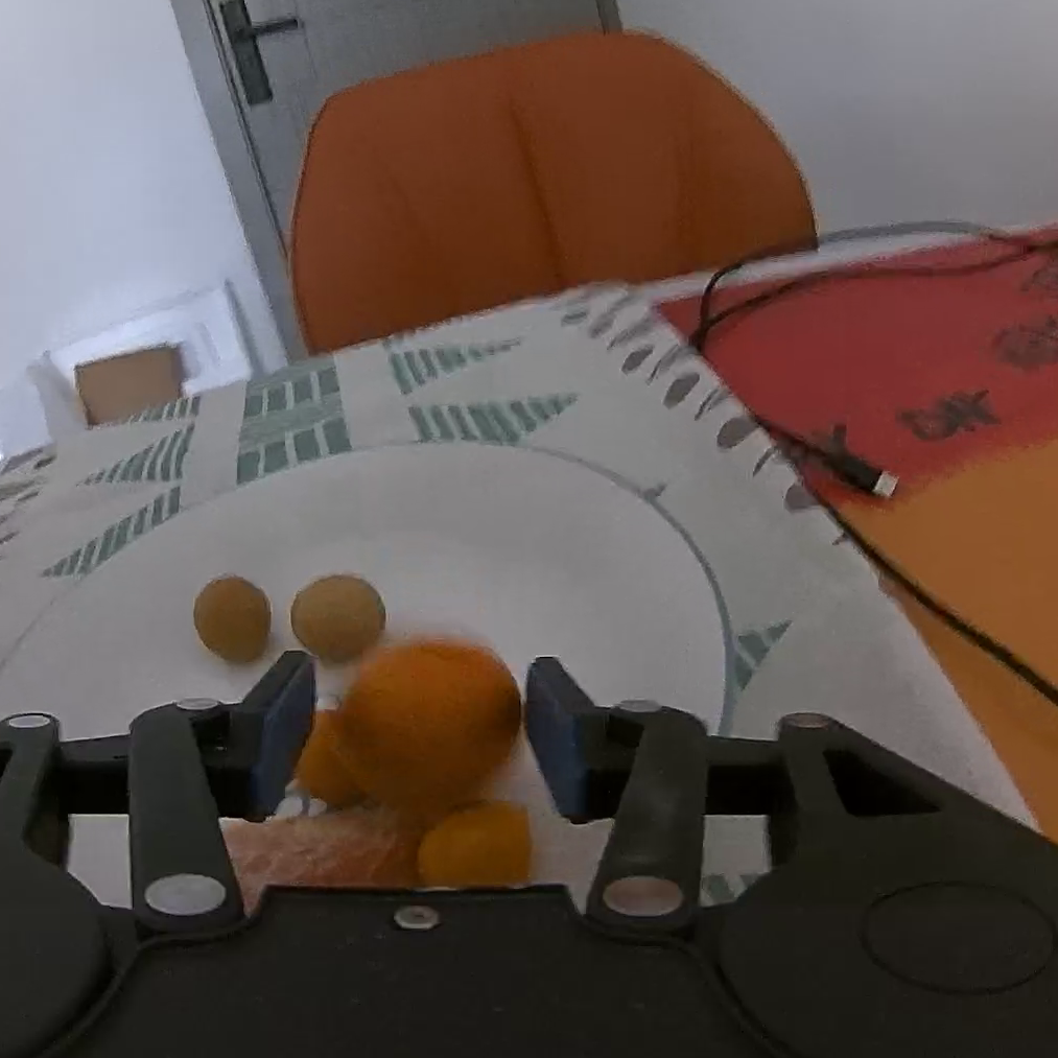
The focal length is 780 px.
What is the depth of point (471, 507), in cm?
24.3
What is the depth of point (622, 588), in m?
0.19
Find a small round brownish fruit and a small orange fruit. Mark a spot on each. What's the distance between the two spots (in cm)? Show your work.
Small round brownish fruit: at (234, 612), depth ≈ 23.6 cm
Small orange fruit: at (431, 710), depth ≈ 12.1 cm
Difference across the image ≈ 5.9 cm
Depth difference = 23.6 - 12.1 = 11.5 cm
Total distance = √(difference across the image² + depth difference²) = √(5.9² + 11.5²) = 12.9 cm
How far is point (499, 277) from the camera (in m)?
0.68
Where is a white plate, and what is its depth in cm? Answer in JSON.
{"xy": [518, 550], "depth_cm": 22.7}
